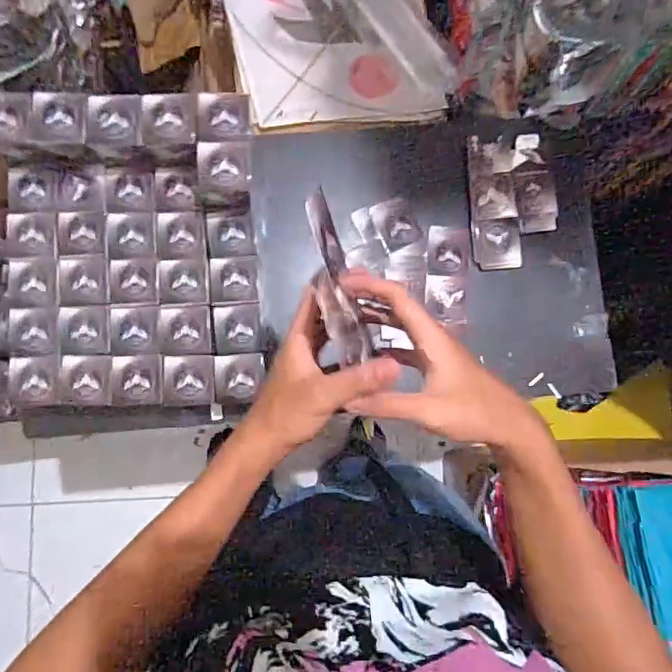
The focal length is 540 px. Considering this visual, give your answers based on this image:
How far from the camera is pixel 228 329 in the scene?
0.662 meters

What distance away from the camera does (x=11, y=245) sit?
0.643 meters

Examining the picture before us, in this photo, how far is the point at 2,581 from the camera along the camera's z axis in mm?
1356

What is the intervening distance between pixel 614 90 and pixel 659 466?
97.7 centimetres

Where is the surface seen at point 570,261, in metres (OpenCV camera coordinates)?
(0.326, -0.105, 0.769)

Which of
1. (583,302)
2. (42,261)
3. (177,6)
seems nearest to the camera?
(42,261)

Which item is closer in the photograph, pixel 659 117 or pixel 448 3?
pixel 659 117

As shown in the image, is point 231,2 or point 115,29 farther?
point 115,29

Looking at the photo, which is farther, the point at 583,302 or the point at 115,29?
the point at 115,29

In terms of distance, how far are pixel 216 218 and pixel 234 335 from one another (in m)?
0.148

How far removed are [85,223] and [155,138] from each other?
0.143 m

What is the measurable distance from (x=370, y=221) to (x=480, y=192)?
0.161m

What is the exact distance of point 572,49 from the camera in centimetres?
68.3

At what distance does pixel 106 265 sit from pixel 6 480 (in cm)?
101.7

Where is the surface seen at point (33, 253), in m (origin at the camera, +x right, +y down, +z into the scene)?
(-0.371, -0.102, 0.646)

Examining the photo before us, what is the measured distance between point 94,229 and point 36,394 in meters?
0.212

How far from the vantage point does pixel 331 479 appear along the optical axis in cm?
62.5

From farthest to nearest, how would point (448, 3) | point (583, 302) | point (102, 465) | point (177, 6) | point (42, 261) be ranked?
point (102, 465)
point (177, 6)
point (448, 3)
point (583, 302)
point (42, 261)

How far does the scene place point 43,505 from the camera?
1379 mm

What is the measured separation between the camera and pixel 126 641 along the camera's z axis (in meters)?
0.345

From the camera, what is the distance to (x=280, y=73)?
887 mm

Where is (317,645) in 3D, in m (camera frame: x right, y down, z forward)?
(-0.011, 0.178, 0.324)

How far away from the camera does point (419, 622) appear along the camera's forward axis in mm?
339
